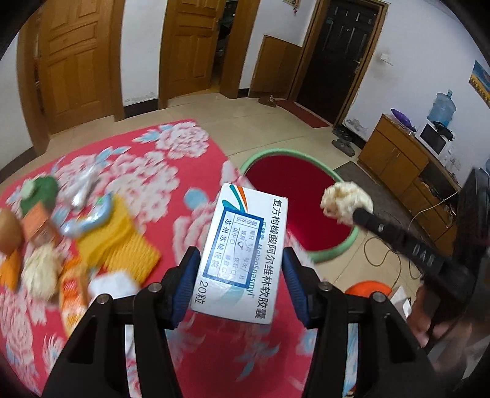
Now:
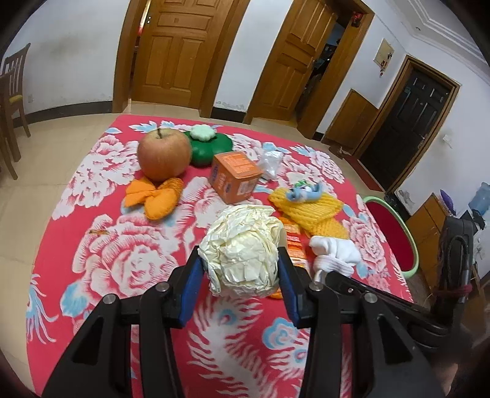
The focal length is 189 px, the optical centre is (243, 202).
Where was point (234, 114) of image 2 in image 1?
[146, 105]
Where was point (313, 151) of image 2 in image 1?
[168, 128]
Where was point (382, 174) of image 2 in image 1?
[325, 109]
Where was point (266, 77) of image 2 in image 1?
[166, 55]
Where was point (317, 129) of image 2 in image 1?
[240, 86]
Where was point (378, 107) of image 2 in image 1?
[301, 45]
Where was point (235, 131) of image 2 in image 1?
[76, 155]
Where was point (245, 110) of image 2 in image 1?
[156, 96]
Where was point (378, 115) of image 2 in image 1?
[303, 52]
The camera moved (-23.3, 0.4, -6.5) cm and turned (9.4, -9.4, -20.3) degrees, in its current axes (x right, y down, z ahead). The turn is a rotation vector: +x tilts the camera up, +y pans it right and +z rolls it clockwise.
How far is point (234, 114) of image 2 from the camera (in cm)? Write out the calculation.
In image 1: (146, 105)
Lens distortion: too large to triangulate
Estimated depth: about 176.5 cm
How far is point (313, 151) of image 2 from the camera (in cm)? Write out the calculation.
In image 1: (168, 128)
Lens distortion: too large to triangulate
Estimated depth: about 47.2 cm
